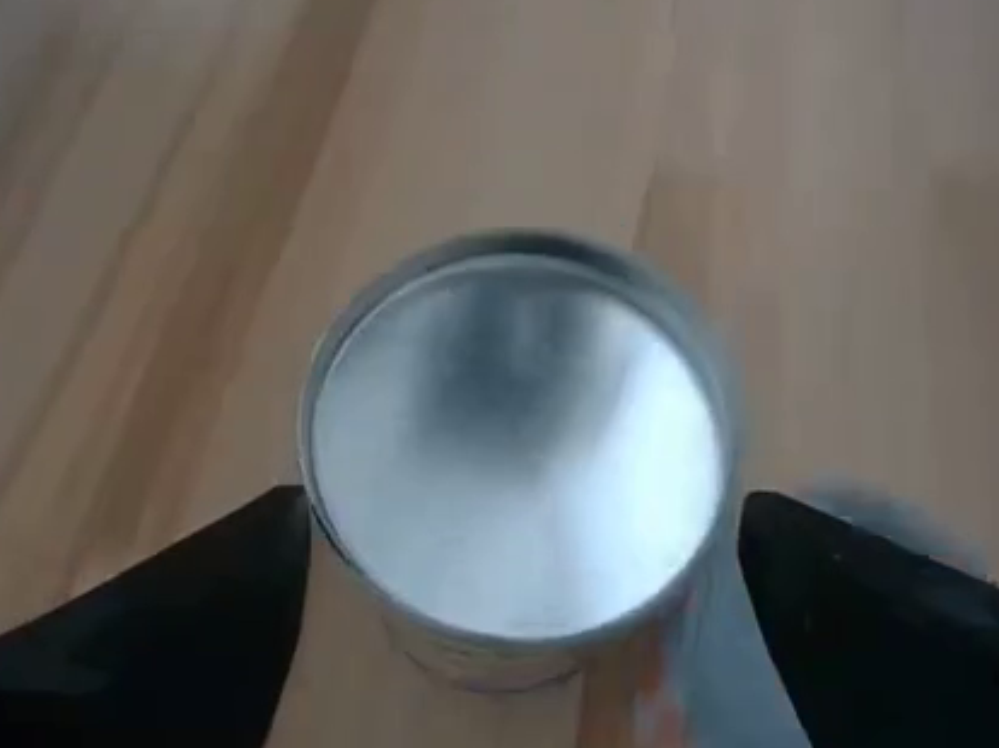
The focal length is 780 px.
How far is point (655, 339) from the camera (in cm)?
12.7
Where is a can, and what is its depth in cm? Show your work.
Location: (517, 416)
Edges: (402, 265), (643, 618)
Size in the image = sqrt((643 - 402)^2 + (618 - 265)^2) = 427 px
Actual size ≈ 6.7 cm
Depth = focal length * actual size / size in the image = 780 * 6.7 / 427 = 12.2 cm
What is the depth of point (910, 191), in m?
0.269
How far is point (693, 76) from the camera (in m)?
0.292
